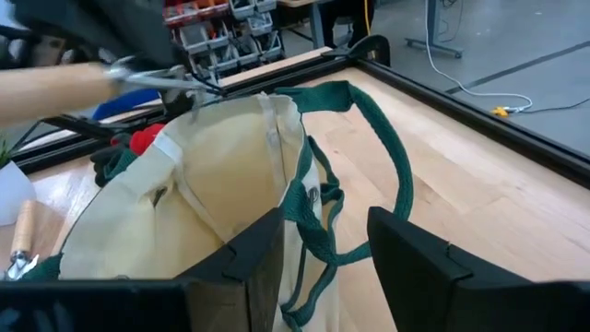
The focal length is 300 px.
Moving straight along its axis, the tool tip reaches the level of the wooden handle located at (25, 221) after 230 millimeters.
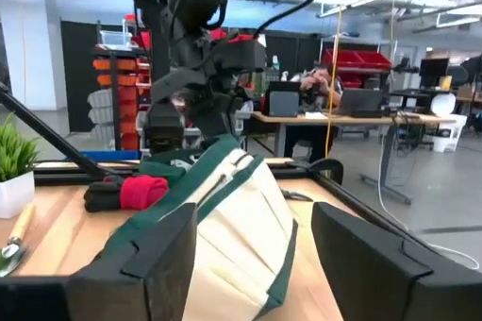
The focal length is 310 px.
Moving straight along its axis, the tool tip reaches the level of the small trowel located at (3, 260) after 217 millimeters.
